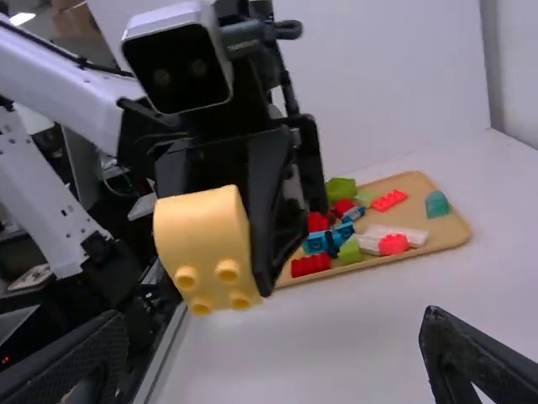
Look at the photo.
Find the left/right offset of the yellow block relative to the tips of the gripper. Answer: left 2.6 centimeters
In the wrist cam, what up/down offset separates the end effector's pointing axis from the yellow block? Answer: up 1.5 centimeters
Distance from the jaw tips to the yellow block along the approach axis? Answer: roughly 3.2 centimeters
